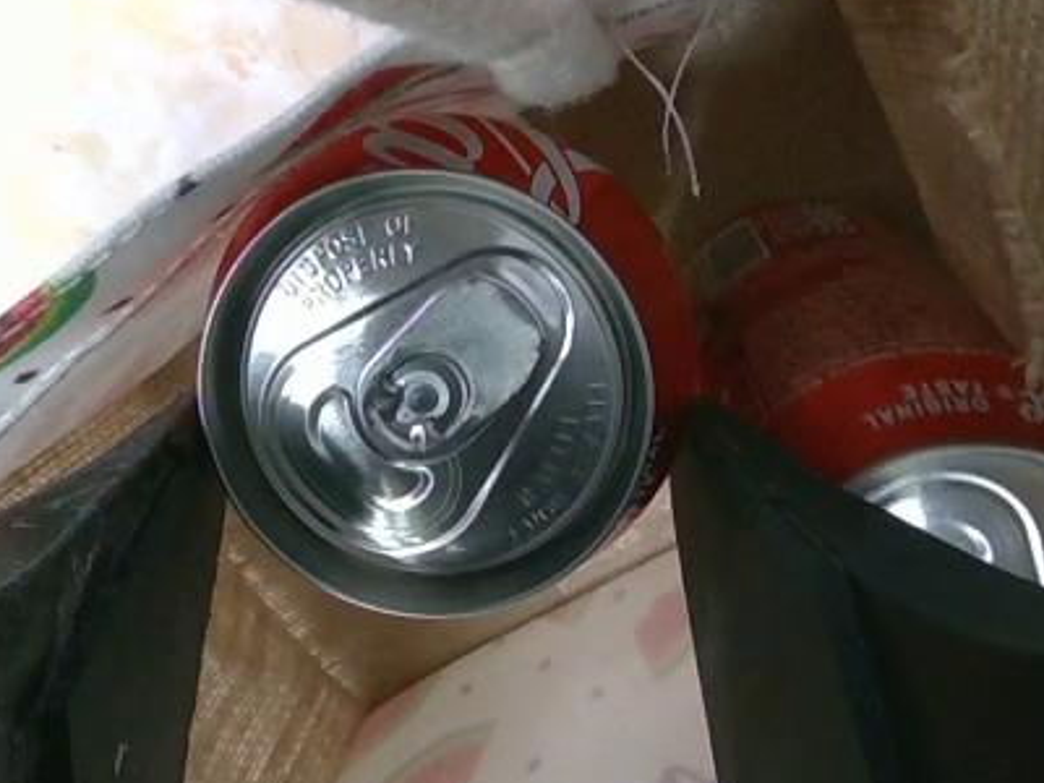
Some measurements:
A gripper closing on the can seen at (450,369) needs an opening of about 2.4 in.
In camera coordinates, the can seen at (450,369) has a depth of 4.8 in.
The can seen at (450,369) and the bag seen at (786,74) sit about 5.5 in from each other.
